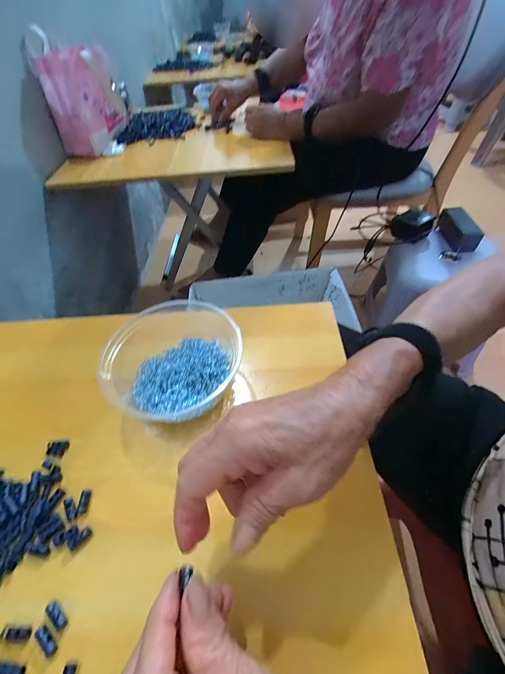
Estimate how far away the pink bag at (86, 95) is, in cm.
76.5
